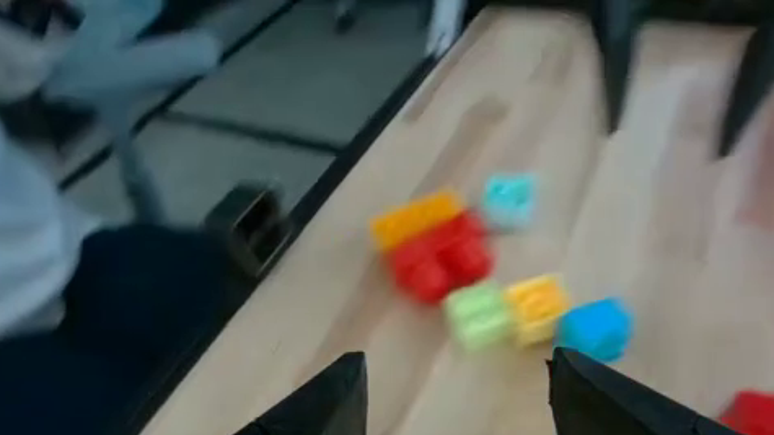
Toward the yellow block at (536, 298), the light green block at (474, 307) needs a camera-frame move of 36 mm right, 5 mm up and 3 mm back.
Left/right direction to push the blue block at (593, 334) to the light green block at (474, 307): left.
